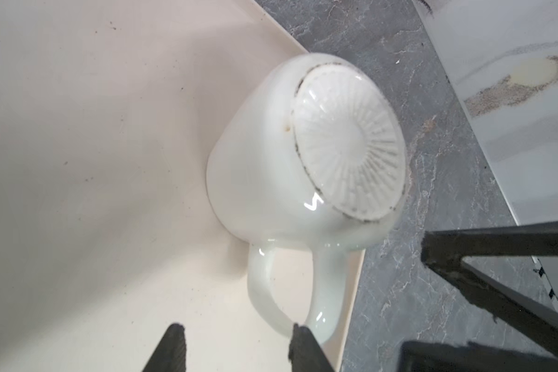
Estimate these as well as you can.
Which way — left or right — should the gripper slide to line up with the cream mug? -> right
In image coordinates, is the cream mug located right or left of the beige tray at pixel (6, 238)? -> right
Against the beige tray at pixel (6, 238), is the cream mug down or up in the picture? -> up
